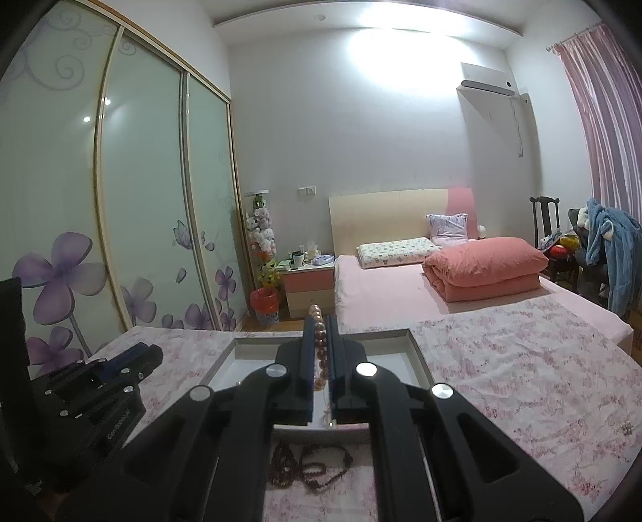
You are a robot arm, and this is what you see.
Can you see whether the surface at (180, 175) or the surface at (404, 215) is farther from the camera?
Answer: The surface at (404, 215).
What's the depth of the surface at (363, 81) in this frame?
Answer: Roughly 6.5 ft.
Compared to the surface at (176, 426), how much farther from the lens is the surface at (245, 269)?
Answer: Roughly 7.5 ft.
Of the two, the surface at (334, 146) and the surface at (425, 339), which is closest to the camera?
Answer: The surface at (425, 339).
